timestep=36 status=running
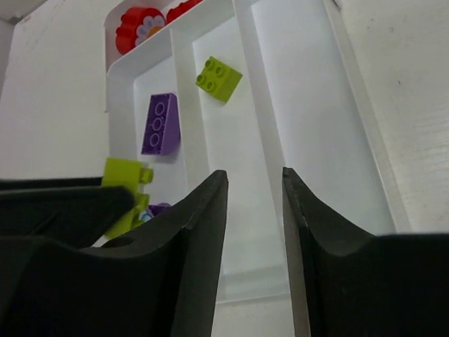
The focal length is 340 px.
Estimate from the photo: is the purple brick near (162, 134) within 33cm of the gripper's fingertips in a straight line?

yep

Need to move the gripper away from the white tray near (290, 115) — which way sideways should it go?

left

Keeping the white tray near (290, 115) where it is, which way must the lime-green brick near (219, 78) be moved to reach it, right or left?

right

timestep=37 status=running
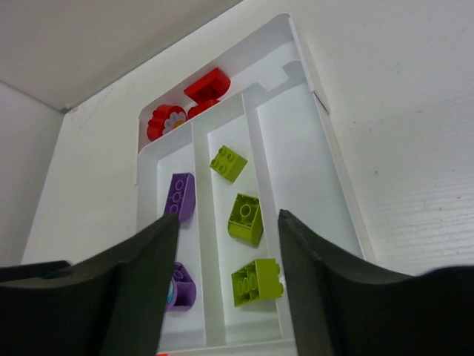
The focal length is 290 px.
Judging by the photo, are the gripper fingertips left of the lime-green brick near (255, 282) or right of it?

left

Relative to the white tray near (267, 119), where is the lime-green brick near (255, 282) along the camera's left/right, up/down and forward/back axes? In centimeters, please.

2.1cm to the left; 15.8cm down; 10.8cm back

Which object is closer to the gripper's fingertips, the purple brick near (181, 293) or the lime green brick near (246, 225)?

the lime green brick

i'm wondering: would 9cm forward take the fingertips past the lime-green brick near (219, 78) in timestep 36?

nope

